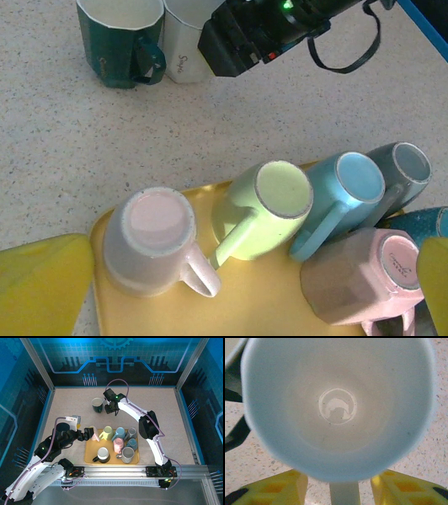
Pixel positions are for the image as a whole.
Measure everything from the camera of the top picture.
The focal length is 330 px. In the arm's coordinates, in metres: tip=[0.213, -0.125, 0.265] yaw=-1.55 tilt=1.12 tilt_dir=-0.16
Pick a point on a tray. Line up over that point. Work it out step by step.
Tray: pixel (152, 314)
Where the gripper would land: (157, 327)
Offset right in the picture ≈ -0.005 m
Offset up in the picture ≈ 0.010 m
Picture right, in the arm's axes = (cos(yaw), sin(yaw)) = (cos(-1.55), sin(-1.55)) = (0.021, -1.000)
Picture up, in the arm's axes = (-sin(yaw), cos(yaw)) = (1.000, 0.021)
Move = offset right * picture right + offset up * picture up = -0.005 * (0.021, -1.000) + 0.010 * (1.000, 0.021) = (0.010, 0.005) m
New position = tip + move = (0.213, -0.125) + (0.010, 0.005) = (0.223, -0.120) m
Distance to move = sqrt(0.010^2 + 0.005^2) = 0.011 m
Lined up before the move (within 0.02 m)? 0.011 < 0.02, so yes
